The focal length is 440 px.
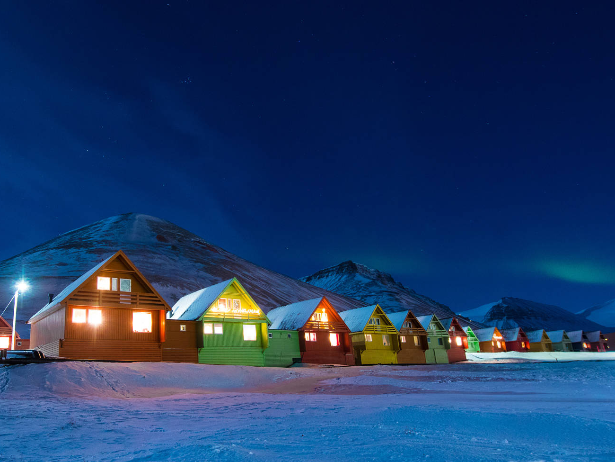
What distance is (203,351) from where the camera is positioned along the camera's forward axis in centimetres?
4137

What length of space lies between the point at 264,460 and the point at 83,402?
1242 centimetres

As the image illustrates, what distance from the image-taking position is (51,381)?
20.0m

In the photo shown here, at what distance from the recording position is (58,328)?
32.5 m

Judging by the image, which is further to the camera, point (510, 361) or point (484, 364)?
point (510, 361)

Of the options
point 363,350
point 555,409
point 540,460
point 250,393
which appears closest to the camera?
point 540,460

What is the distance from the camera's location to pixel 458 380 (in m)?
28.3

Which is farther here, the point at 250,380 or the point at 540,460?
the point at 250,380

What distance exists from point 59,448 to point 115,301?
27523 mm

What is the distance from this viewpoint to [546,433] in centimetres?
1019

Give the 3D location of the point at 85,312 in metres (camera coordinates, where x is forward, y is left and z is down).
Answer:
(32.32, 17.25, 6.39)

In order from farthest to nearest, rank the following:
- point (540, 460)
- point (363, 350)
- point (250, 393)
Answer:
point (363, 350) → point (250, 393) → point (540, 460)

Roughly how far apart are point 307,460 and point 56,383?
17556 mm

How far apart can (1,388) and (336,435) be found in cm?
1725

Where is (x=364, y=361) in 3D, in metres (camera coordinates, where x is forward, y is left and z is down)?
(58.97, -7.33, 17.52)

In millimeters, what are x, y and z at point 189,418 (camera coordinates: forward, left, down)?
(12622, 3516, 5584)

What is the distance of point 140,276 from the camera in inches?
1381

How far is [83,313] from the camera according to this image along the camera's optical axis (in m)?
32.2

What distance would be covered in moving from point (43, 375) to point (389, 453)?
19.6 metres

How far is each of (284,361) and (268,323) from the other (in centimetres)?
469

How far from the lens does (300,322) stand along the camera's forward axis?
53.2 m

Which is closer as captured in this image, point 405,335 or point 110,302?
point 110,302

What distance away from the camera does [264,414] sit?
1354 centimetres
